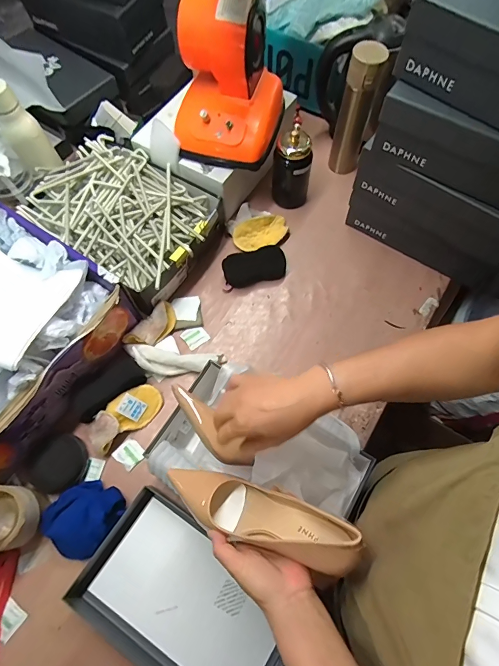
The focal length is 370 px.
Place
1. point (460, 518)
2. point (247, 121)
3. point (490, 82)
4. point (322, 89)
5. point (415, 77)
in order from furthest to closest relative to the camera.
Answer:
point (322, 89) > point (247, 121) > point (415, 77) > point (490, 82) > point (460, 518)

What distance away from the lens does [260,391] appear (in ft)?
1.28

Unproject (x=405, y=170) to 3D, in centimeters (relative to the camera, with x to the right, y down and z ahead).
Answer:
(25.8, -26.6, 61.3)

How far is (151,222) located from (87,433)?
397 millimetres

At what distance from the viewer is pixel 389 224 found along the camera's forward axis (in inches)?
28.40

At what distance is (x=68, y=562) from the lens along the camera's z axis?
557 mm

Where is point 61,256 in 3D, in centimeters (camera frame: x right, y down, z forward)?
(-30.2, -12.1, 60.6)

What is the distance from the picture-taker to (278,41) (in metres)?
0.85

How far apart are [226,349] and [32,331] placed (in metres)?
0.31

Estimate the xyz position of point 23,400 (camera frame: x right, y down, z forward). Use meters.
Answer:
(-0.316, 0.096, 0.518)

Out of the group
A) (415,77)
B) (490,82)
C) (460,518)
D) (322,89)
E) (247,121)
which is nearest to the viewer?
(460,518)

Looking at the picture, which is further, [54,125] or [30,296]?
[54,125]

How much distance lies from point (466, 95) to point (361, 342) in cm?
39.4

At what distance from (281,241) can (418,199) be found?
10.71 inches

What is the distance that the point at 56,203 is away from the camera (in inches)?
29.12

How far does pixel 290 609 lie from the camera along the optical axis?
332 millimetres

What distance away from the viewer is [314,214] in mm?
813

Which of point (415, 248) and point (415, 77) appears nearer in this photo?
point (415, 77)

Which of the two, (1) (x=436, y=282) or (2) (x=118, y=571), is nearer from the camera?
(2) (x=118, y=571)

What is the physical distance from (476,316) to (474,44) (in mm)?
518

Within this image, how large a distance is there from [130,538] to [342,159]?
84.7 cm

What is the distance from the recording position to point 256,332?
71.0 cm

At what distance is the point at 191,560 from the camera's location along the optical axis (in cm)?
54.7
